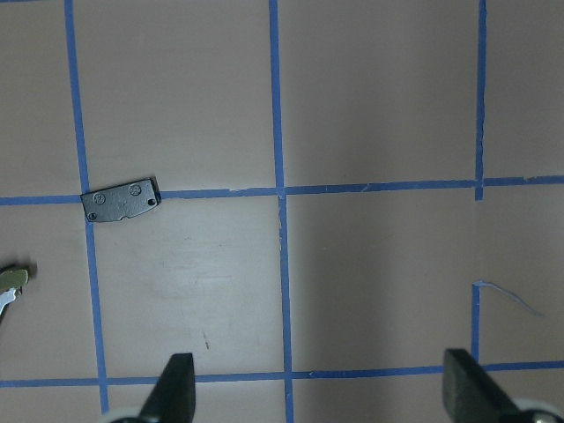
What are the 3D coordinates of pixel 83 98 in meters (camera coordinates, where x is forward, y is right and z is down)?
(0.492, -0.242, -0.139)

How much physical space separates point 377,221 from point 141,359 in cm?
35.2

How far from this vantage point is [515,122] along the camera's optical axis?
0.49 meters

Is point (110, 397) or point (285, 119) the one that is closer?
point (285, 119)

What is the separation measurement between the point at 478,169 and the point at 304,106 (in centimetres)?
22.6

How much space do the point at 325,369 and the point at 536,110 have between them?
0.41 meters

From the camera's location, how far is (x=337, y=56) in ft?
1.59

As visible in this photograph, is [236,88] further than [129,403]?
No

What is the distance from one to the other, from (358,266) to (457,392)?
384 millimetres

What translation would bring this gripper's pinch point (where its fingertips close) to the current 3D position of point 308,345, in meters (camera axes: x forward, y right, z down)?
(0.367, 0.019, 0.113)

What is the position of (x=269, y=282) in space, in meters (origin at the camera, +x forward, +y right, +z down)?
(0.518, -0.019, 0.088)

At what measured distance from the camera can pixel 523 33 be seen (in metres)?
0.48

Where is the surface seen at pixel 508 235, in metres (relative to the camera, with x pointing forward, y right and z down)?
(0.510, 0.280, 0.028)

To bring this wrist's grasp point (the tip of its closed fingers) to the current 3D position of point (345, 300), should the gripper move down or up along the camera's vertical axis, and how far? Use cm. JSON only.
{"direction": "down", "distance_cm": 5.4}

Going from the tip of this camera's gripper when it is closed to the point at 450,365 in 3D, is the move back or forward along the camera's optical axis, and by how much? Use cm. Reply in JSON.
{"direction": "back", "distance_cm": 2.2}

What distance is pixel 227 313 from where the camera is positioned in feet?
1.72

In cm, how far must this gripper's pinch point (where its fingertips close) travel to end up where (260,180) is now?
35.9

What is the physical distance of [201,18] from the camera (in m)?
0.48

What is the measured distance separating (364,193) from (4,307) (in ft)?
1.58

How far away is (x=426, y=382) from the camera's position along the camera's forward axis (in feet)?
1.75

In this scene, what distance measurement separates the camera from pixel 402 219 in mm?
508

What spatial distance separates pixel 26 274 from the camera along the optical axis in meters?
0.50

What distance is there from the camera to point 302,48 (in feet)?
1.59

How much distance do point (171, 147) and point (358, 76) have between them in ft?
0.79
